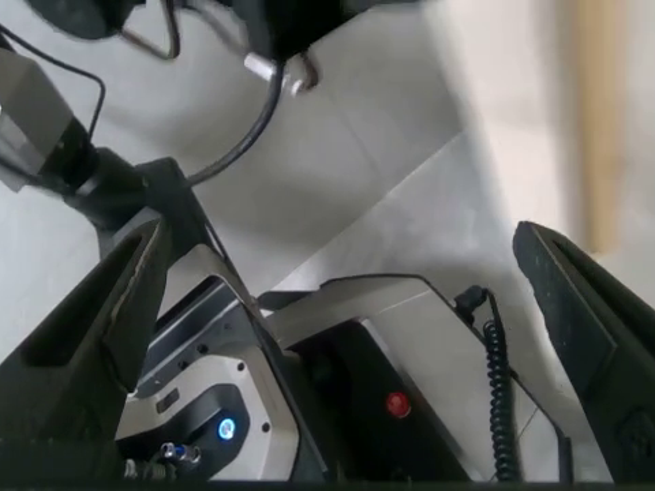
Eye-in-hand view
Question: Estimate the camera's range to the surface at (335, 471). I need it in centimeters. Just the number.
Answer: 32.9

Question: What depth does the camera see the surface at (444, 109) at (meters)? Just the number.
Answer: 0.913

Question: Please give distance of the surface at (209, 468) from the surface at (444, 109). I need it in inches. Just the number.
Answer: 31.1

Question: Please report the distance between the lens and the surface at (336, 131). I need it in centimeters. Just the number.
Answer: 84.4

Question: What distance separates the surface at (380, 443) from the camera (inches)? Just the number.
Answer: 20.1

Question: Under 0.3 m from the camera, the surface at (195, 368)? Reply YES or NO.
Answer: NO.

